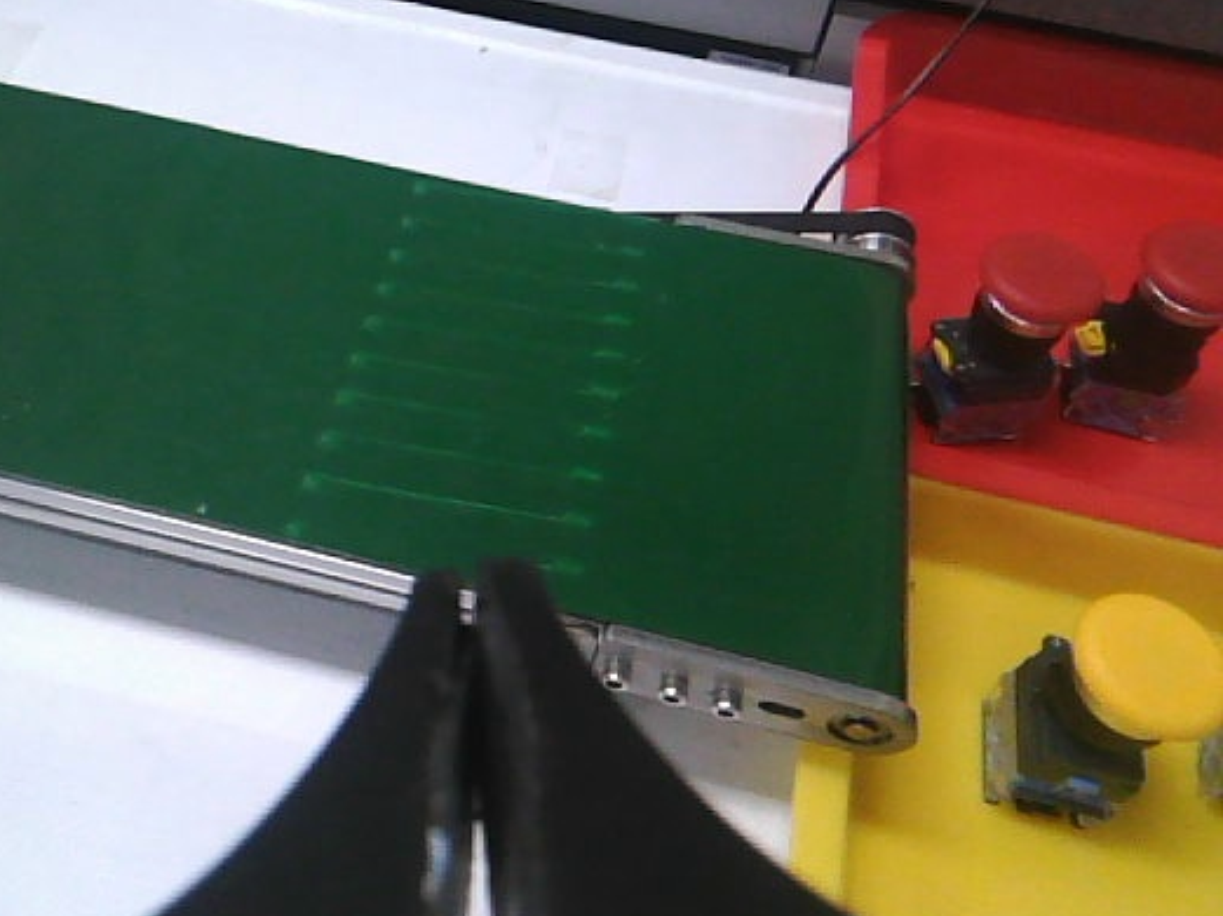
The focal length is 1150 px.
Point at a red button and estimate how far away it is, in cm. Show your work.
Position in the image: (1043, 280)
Edges: (982, 280), (1102, 280)
Apparent size = 1102 − 982 = 120 px
Real size ≈ 3.7 cm
Depth = focal length × real size / apparent size = 1150 × 3.7 / 120 = 35.5 cm
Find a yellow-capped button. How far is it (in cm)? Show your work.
Position in the image: (1146, 661)
Edges: (1147, 597), (1147, 738)
Apparent size = 738 − 597 = 141 px
Real size ≈ 3.6 cm
Depth = focal length × real size / apparent size = 1150 × 3.6 / 141 = 29.4 cm
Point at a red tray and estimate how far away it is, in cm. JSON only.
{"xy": [1090, 144], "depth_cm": 52.5}
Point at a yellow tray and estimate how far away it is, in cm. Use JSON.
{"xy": [902, 839], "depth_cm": 33.4}
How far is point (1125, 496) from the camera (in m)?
0.373
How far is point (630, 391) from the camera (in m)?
0.341
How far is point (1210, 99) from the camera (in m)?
0.503
